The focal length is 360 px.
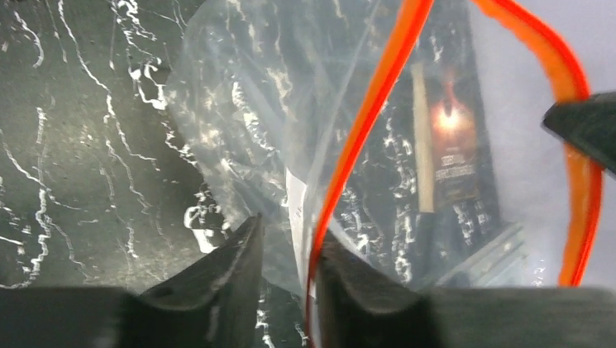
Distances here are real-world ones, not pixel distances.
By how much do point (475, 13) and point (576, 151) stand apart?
1.770 ft

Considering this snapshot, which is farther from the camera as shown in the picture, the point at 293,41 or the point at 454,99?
the point at 454,99

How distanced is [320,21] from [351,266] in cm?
38.3

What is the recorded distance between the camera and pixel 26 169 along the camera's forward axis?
10.00 inches

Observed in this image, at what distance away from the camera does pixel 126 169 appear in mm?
295

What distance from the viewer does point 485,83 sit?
62.4 cm

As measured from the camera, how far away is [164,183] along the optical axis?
0.313 m

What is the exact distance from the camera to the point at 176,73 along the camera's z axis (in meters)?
0.320

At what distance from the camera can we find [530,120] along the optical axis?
61.3cm

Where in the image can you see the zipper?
(376,102)

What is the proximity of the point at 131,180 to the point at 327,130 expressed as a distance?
8.74 inches

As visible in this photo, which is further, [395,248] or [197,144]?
[395,248]

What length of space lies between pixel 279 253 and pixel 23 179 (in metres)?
0.237

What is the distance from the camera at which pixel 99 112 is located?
283 mm

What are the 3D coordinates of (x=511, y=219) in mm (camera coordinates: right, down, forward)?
(379, 85, 681)

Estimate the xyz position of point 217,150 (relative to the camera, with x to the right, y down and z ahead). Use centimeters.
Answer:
(-8.7, -2.2, 34.2)

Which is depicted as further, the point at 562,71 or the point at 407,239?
the point at 407,239

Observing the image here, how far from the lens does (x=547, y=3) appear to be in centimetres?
55.6
